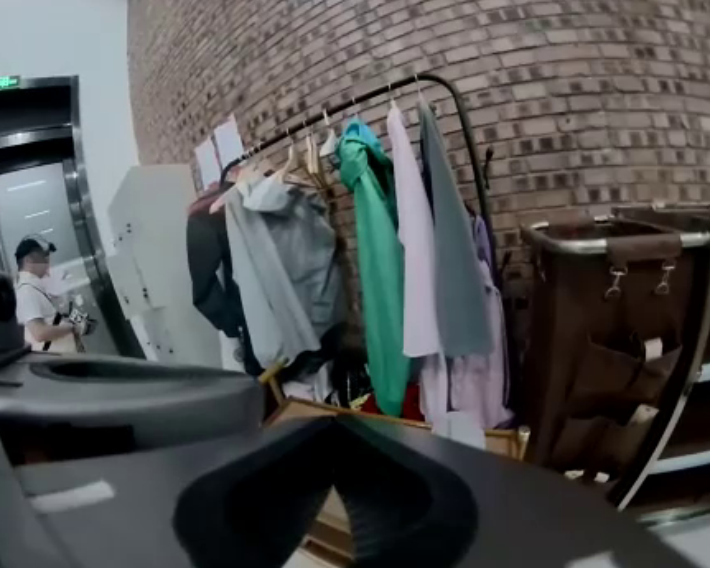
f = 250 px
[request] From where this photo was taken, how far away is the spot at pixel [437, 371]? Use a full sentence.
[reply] The spot at pixel [437, 371] lies at roughly 0.671 meters from the camera.
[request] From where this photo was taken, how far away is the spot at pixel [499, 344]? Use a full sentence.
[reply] The spot at pixel [499, 344] lies at roughly 0.579 meters from the camera.
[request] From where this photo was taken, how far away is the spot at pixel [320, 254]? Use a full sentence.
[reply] The spot at pixel [320, 254] lies at roughly 0.992 meters from the camera.
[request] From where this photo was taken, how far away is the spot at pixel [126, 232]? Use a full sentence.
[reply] The spot at pixel [126, 232] lies at roughly 1.222 meters from the camera.
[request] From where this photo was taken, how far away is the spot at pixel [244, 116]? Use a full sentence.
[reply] The spot at pixel [244, 116] lies at roughly 1.066 meters from the camera.
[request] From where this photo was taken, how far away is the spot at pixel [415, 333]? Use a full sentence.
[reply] The spot at pixel [415, 333] lies at roughly 0.536 meters from the camera.
